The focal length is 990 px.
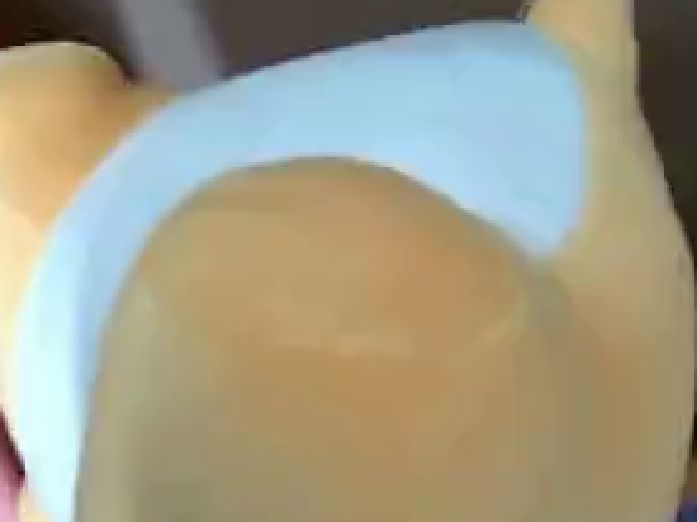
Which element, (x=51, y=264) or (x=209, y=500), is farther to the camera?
(x=51, y=264)

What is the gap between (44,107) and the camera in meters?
0.199

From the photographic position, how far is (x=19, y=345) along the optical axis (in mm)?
169

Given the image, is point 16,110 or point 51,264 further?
point 16,110

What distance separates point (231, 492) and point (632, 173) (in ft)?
0.270

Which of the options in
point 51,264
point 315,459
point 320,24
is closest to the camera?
point 315,459

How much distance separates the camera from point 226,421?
0.358 feet

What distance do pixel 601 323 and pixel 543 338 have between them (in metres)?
0.017

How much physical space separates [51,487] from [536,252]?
3.36 inches

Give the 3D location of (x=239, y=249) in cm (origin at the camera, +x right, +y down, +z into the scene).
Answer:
(-1.3, -0.1, 11.7)

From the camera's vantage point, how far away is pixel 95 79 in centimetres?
21.3

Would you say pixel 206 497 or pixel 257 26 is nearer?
pixel 206 497

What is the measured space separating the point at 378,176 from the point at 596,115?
45 millimetres

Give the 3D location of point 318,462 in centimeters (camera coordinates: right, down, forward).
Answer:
(-0.3, 2.2, 10.7)

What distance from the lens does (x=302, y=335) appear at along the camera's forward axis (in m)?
0.111

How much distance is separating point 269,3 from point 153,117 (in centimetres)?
10.6

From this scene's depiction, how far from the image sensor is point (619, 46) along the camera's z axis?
174 millimetres

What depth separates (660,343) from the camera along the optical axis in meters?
0.144

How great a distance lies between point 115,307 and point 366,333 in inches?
1.25

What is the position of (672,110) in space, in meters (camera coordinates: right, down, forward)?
(0.091, -0.042, 0.282)

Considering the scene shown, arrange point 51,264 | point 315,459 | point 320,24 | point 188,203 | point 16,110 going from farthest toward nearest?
1. point 320,24
2. point 16,110
3. point 51,264
4. point 188,203
5. point 315,459

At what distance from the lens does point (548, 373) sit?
12.2cm

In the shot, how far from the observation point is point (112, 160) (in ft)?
0.594
